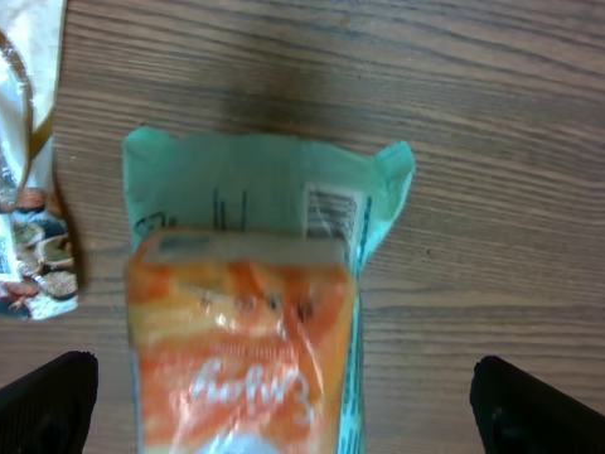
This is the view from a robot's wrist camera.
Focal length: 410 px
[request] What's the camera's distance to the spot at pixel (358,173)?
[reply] The depth is 0.114 meters.
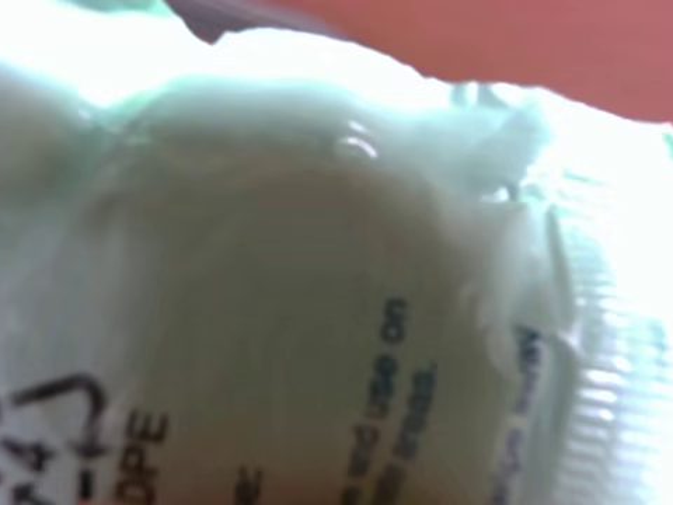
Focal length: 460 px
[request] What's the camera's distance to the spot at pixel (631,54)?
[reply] The depth is 0.456 meters.
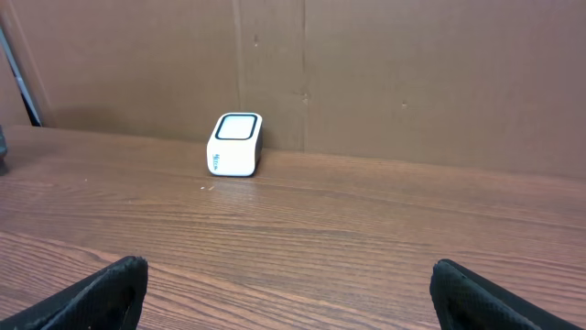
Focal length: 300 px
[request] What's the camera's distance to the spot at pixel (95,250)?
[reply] The depth is 0.375 meters.
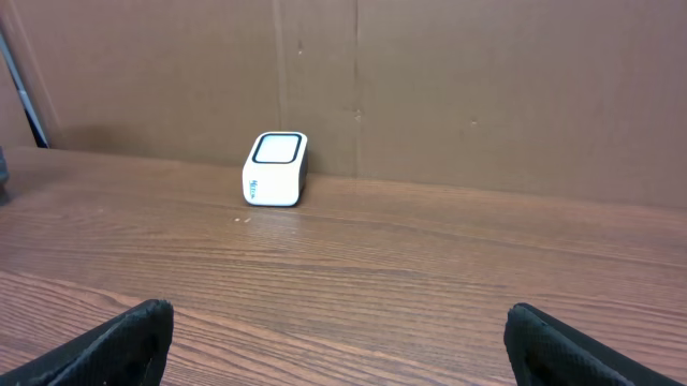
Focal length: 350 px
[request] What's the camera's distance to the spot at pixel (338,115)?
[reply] The depth is 0.613 meters.
